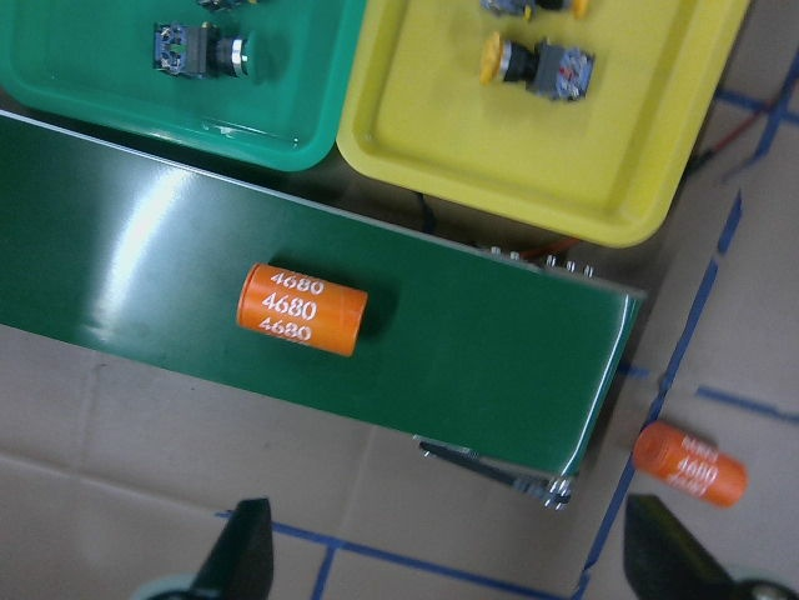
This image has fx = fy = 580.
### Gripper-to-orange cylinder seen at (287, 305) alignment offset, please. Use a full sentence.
For the TCP to aim directly at the orange cylinder seen at (287, 305), the required in-plane correction is 3.5 inches to the left and 1.3 inches up.

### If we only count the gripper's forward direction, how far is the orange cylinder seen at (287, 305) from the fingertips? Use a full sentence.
The forward offset of the orange cylinder seen at (287, 305) from the gripper's fingertips along the gripper's axis is 9.2 inches.

